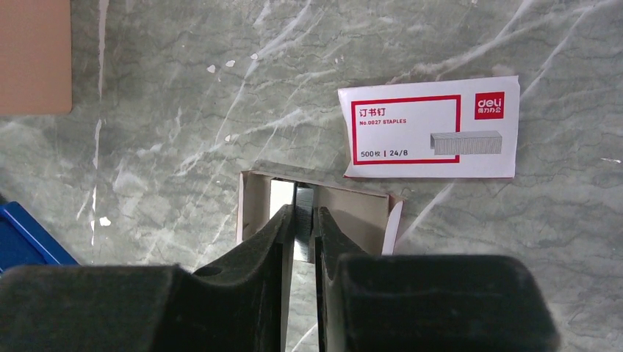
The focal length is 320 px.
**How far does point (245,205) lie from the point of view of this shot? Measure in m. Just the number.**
0.160

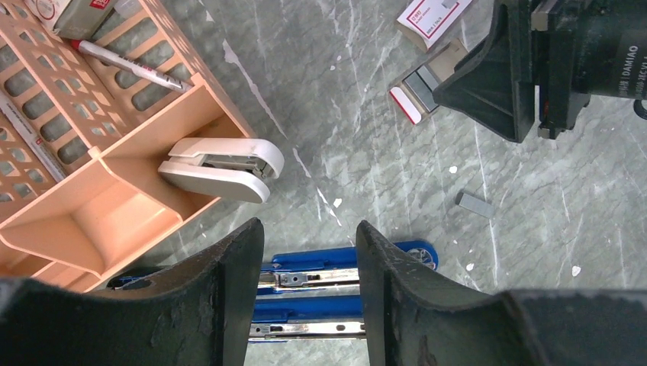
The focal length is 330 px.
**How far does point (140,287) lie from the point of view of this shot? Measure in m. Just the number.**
0.069

